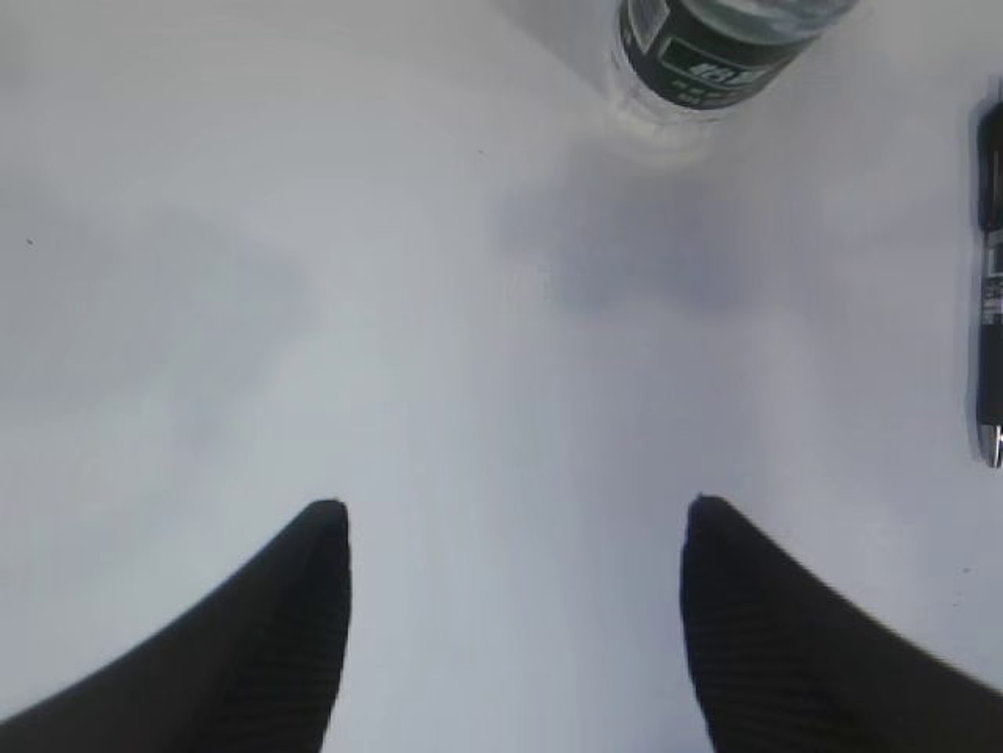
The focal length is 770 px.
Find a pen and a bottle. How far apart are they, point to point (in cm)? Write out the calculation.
Pen: pixel (991, 129), depth: about 28.1 cm
Bottle: pixel (691, 58), depth: about 21.9 cm
Difference across the image: about 12.3 cm
Depth difference = 28.1 - 21.9 = 6.2 cm
Total distance = sqrt(difference across the image^2 + depth difference^2) = sqrt(12.3^2 + 6.2^2) = 13.8 cm
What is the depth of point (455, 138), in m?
0.273
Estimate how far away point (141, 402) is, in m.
0.266
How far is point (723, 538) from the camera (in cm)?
10.2
